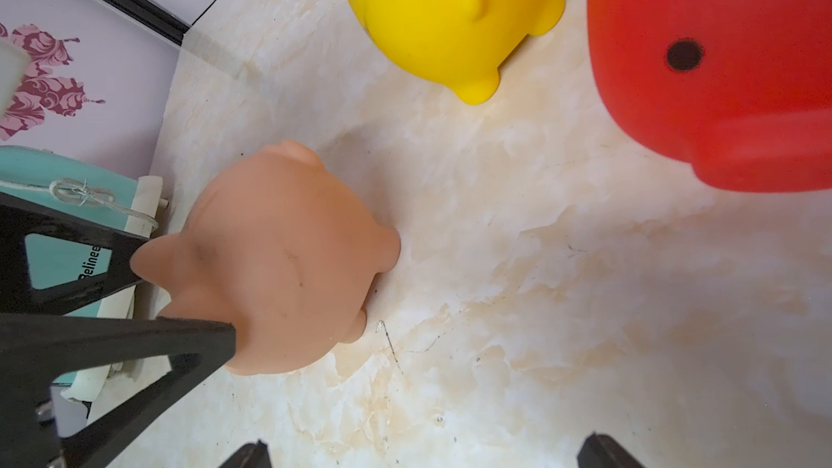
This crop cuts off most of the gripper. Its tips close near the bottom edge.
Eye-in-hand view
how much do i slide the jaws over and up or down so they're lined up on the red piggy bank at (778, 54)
Right by 0.074 metres, then up by 0.088 metres.

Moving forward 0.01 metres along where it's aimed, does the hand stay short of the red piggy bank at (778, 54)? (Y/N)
Y.

